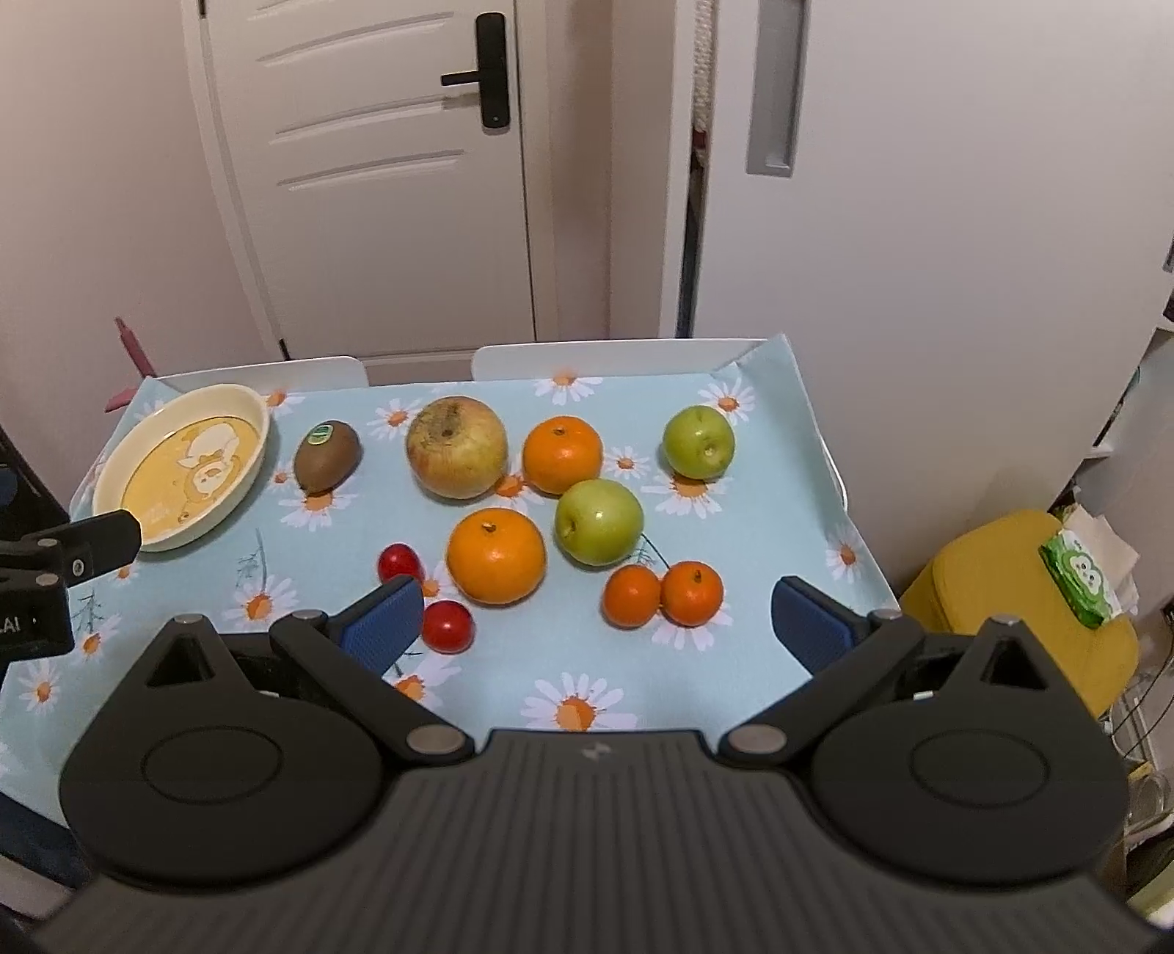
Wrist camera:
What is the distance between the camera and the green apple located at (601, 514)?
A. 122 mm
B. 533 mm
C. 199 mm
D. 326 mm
D.
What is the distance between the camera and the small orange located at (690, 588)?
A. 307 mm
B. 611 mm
A.
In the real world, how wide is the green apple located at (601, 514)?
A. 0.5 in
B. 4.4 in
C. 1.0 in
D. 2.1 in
D.
